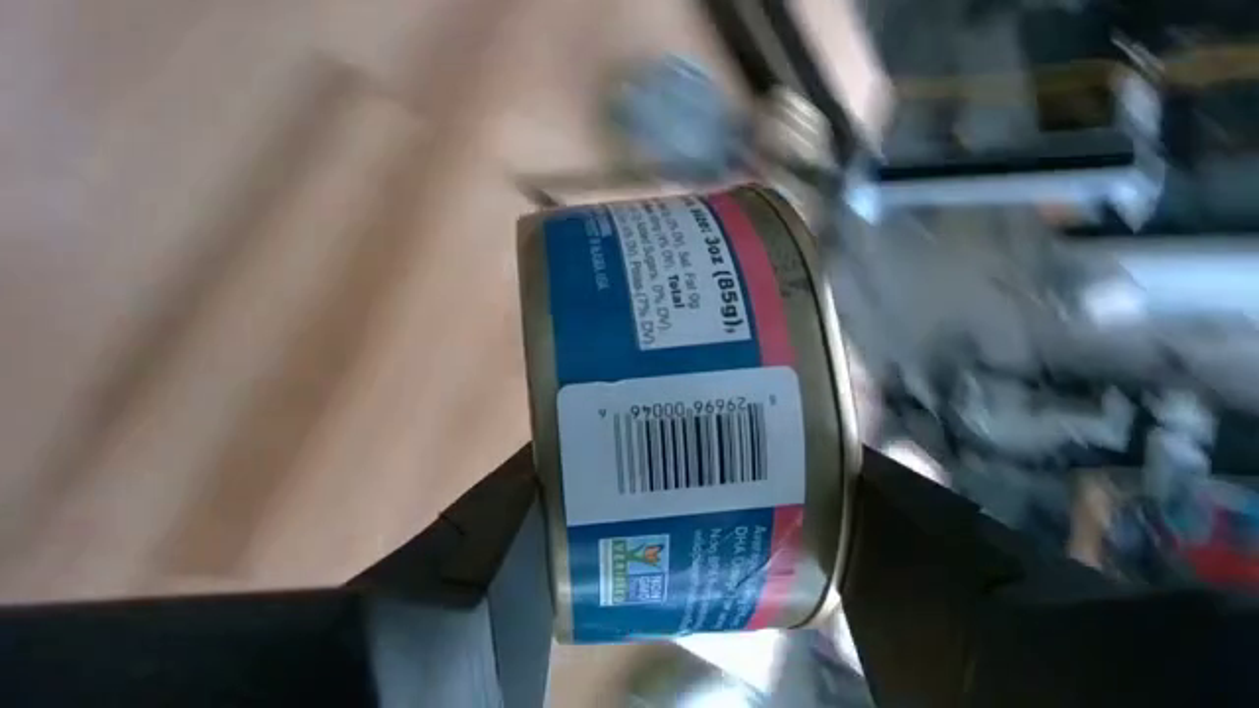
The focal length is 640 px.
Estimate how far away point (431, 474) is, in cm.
35.4
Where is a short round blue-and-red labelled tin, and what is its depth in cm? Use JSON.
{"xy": [685, 437], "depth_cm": 8.2}
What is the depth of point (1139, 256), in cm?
344.4
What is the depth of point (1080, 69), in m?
2.652
